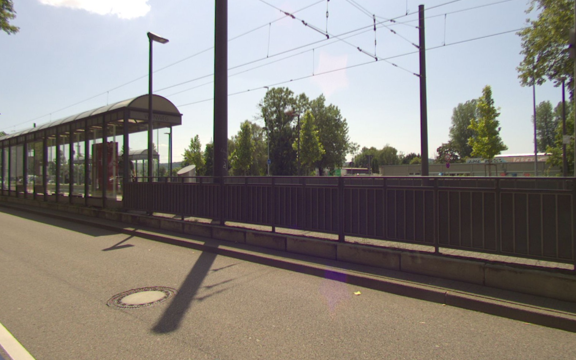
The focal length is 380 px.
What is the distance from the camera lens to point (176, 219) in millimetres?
8408

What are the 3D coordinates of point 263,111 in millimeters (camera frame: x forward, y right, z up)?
(62615, -4044, 11128)

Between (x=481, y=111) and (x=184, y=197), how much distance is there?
29.1m

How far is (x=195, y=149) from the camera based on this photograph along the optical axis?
6214cm

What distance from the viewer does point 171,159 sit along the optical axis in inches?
453

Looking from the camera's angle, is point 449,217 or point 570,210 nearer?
point 570,210

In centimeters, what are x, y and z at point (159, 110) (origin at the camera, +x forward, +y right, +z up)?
(1123, -384, 203)

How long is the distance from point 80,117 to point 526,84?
26424 millimetres

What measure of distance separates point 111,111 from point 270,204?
274 inches

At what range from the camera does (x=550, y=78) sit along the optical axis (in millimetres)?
24473

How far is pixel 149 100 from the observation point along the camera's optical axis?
36.1 ft

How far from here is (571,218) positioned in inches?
151

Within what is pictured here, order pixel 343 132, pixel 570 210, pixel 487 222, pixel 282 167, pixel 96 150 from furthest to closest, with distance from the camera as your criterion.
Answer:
pixel 343 132 > pixel 282 167 > pixel 96 150 > pixel 487 222 > pixel 570 210

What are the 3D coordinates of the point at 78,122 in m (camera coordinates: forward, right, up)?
(12.71, -7.07, 1.90)

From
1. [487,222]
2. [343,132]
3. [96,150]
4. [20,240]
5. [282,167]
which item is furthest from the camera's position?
[343,132]

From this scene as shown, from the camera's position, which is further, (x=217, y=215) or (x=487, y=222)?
(x=217, y=215)

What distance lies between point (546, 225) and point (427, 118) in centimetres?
1412

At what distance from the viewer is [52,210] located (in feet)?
45.3

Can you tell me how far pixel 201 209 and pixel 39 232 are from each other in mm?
4673

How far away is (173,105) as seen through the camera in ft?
38.1

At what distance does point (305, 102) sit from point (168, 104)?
177ft

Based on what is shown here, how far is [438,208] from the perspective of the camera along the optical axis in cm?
476

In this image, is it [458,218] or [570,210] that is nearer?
[570,210]
